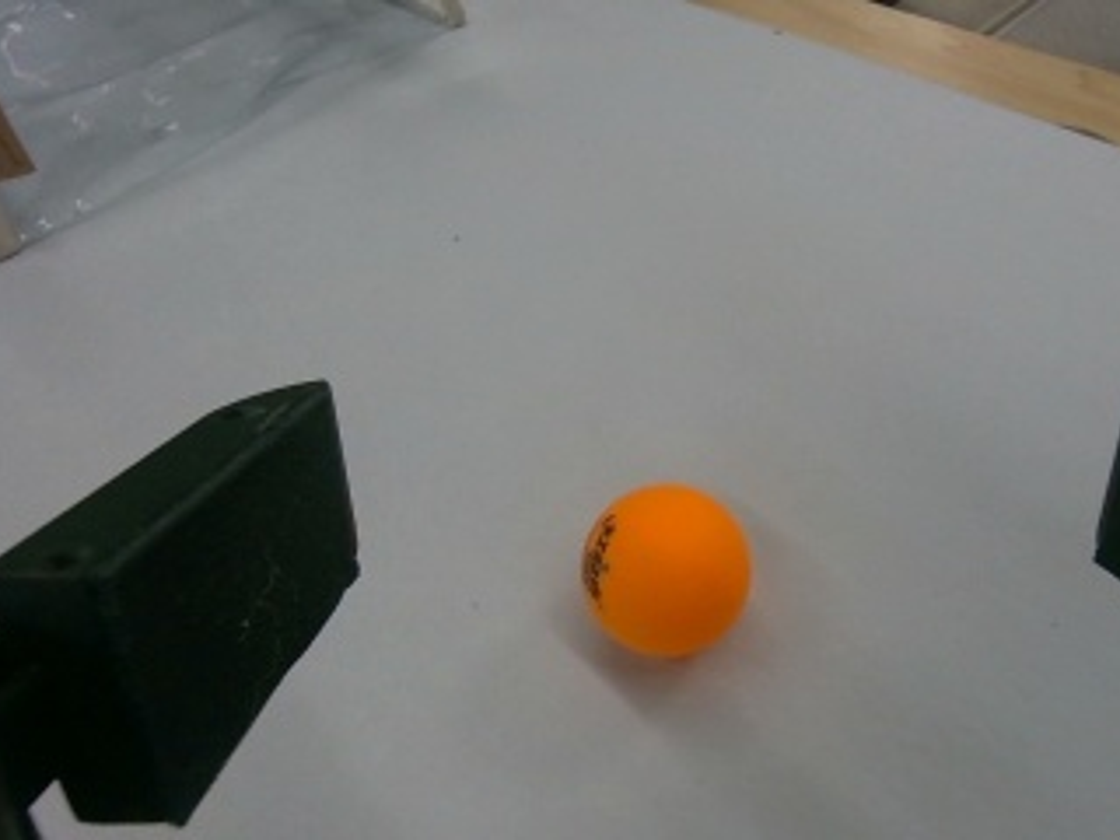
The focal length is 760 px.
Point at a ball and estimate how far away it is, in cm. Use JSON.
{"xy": [666, 572], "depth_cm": 16.8}
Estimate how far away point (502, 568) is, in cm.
20.6
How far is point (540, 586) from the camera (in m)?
0.20
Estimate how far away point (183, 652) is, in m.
0.06
